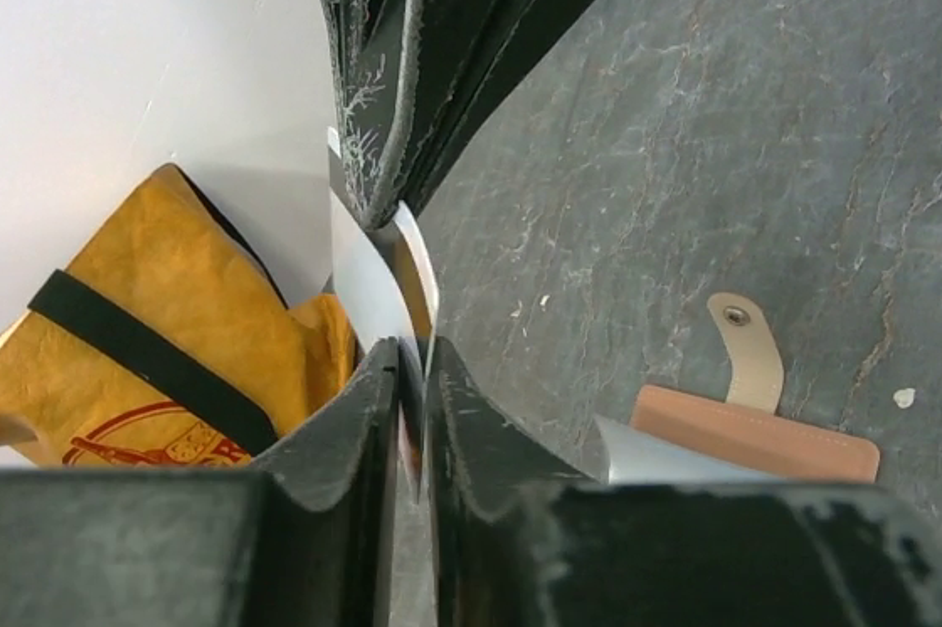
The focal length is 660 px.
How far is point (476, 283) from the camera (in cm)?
47.3
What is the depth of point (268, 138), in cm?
69.2
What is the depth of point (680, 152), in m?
0.357
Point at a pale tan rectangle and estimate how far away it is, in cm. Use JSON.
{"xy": [751, 437], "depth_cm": 25.5}
